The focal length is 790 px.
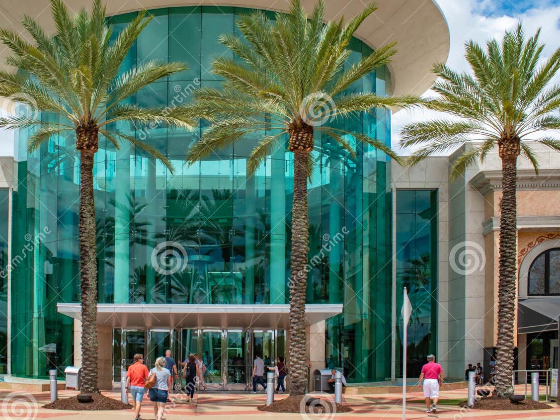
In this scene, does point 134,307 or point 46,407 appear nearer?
point 46,407

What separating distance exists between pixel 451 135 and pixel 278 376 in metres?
10.5

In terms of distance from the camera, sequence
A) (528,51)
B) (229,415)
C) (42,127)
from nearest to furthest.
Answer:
1. (229,415)
2. (528,51)
3. (42,127)

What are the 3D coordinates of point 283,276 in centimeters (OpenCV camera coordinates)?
(13, 257, 3075)

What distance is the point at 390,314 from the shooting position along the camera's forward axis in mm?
37084

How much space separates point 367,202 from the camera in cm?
3443

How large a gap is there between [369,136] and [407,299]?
17.4 m

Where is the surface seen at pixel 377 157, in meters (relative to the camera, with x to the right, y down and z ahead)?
(4.32, -2.32, 35.42)

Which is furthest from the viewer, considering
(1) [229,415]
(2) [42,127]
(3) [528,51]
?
(2) [42,127]

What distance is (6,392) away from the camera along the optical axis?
26784 millimetres

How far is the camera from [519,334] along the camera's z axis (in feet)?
113

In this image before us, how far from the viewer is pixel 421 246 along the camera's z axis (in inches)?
1542

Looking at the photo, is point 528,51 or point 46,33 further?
point 46,33

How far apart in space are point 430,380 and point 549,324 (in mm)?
12022

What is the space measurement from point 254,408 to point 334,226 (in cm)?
1154

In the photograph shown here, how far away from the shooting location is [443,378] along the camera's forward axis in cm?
3566

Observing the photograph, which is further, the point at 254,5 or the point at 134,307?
the point at 254,5

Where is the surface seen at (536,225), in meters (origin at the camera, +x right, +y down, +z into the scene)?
(10.89, 0.65, 34.24)

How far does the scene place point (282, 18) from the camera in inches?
902

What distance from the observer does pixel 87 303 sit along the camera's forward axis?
22.3 metres

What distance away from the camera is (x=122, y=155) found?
30.7m

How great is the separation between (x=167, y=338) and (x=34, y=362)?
23.8 feet

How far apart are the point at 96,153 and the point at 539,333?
20.3m
